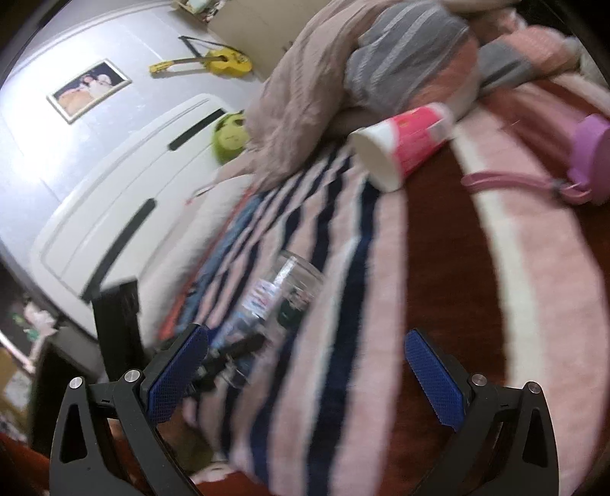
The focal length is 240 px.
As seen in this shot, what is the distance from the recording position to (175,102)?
1.085 metres

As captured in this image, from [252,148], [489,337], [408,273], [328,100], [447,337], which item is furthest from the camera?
[252,148]

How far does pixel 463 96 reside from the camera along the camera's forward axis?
8.67 inches

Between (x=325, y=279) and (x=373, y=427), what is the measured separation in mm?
157

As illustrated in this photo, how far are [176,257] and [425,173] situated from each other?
53.2 cm

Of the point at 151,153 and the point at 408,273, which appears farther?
the point at 151,153

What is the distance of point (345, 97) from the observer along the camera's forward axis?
0.420 metres

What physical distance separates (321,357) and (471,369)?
0.395 ft

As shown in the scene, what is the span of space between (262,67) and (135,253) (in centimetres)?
191.7

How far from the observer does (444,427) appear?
0.294 feet

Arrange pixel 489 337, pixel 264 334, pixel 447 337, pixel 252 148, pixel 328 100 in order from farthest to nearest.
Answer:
pixel 252 148, pixel 328 100, pixel 264 334, pixel 447 337, pixel 489 337

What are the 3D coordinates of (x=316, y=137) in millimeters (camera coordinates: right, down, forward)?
(28, -282, 487)

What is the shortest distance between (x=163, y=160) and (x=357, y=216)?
1.063 m

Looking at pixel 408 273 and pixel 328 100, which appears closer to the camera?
pixel 408 273

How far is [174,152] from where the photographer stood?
952 millimetres

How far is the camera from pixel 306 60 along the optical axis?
1.270 ft

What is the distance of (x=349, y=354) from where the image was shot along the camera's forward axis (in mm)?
168

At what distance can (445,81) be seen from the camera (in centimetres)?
20.6

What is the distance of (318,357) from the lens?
188mm

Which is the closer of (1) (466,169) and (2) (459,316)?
(2) (459,316)

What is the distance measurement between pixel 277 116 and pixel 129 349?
2.346ft

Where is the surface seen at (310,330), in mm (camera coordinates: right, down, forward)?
(6, 66, 215)

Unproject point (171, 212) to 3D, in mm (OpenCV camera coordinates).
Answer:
(-582, -210, 901)
